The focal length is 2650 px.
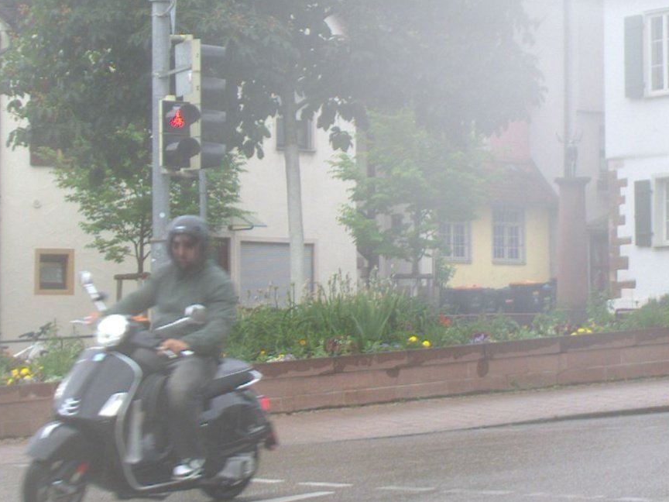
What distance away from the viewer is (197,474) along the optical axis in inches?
569

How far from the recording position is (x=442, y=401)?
78.8 feet

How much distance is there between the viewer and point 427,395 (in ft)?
79.4

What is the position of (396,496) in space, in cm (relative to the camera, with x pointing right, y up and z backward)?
(34, -135, -1465)

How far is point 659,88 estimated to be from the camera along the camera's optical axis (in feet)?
175

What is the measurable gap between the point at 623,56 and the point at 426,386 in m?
38.8

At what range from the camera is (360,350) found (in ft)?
82.9

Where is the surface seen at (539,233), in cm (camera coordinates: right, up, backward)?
(478, 40, -6194)

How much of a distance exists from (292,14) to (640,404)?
6.24 metres

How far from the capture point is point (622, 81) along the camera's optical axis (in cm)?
6223

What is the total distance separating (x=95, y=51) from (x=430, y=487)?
491 inches

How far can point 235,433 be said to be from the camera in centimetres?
1462

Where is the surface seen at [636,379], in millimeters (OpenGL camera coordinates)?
(2811, -1182, -24729)

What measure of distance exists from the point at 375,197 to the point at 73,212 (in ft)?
33.8

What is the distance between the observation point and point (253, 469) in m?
14.6

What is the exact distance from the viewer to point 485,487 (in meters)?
14.7
